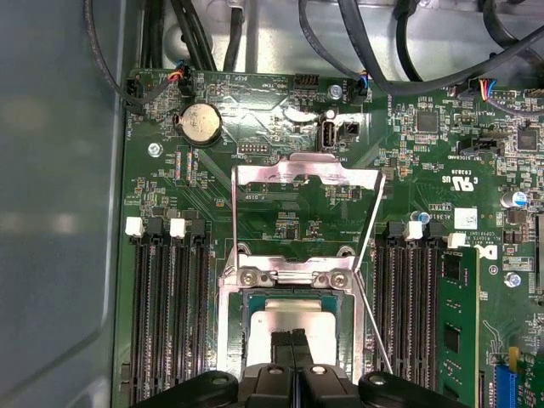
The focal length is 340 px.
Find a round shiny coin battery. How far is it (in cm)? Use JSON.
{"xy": [198, 124], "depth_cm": 17.3}
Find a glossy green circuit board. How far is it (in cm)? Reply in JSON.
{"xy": [281, 110], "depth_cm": 18.1}
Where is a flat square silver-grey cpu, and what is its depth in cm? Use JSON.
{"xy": [293, 315], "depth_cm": 16.7}
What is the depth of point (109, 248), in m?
0.166
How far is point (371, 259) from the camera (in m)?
0.178
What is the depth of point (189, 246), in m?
0.171
